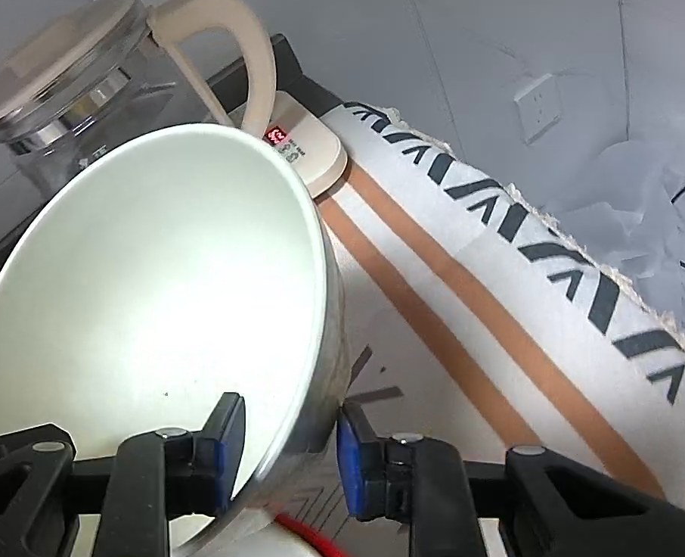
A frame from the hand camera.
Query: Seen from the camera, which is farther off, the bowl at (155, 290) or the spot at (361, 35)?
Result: The spot at (361, 35)
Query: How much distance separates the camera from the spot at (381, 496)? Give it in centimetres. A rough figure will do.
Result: Approximately 10 centimeters
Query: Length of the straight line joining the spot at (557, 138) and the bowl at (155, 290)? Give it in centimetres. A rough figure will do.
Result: Approximately 84 centimeters
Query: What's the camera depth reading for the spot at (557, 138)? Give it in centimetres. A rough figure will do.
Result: Approximately 89 centimeters
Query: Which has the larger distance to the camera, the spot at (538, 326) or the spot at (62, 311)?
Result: The spot at (538, 326)
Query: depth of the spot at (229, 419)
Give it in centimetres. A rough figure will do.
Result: Approximately 11 centimeters
